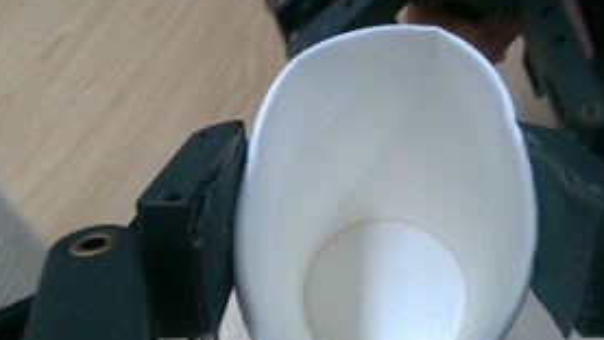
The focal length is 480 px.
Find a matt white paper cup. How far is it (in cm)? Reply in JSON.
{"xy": [387, 219], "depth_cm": 14.9}
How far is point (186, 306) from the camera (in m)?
0.080
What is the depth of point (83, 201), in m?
0.271
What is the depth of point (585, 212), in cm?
7.9
